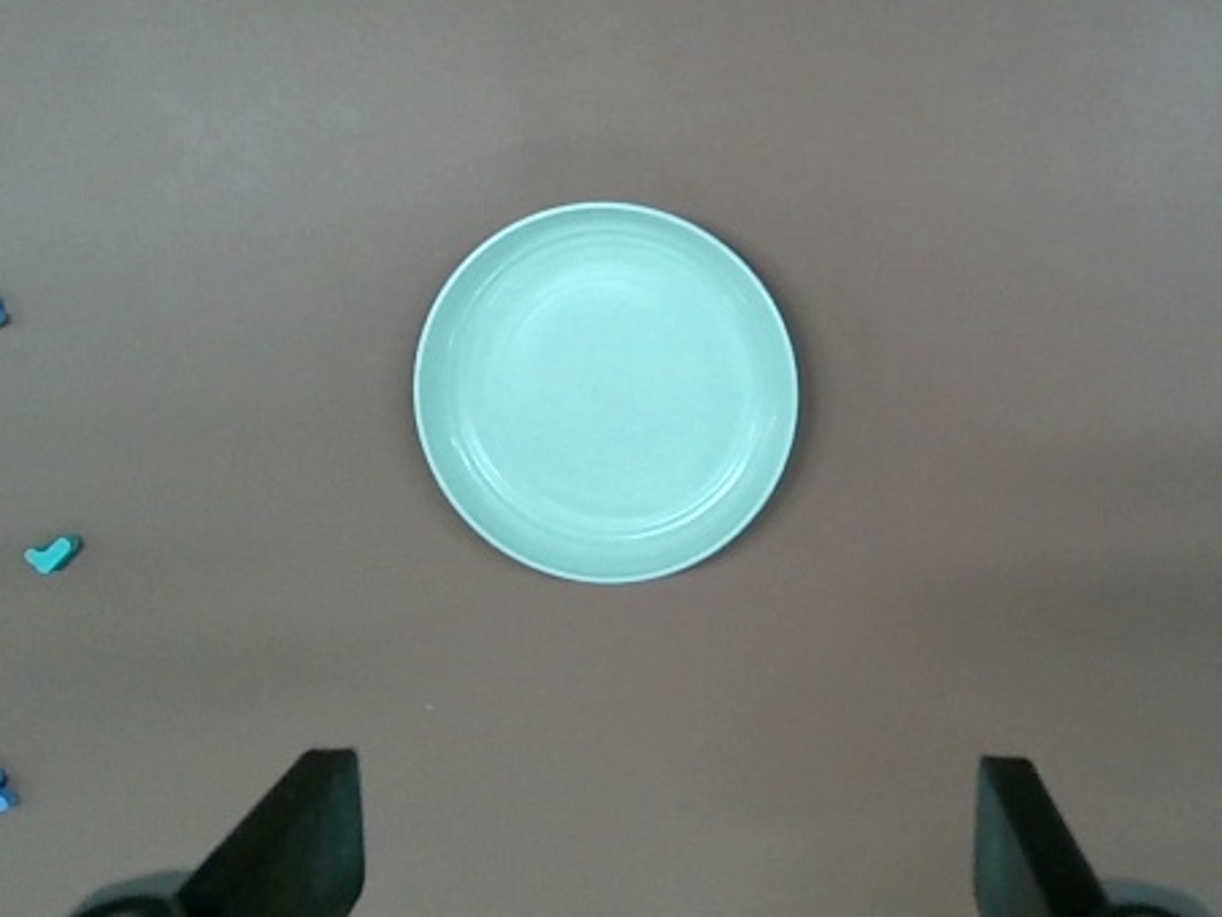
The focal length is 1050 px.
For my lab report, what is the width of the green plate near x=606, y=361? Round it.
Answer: 20 centimeters.
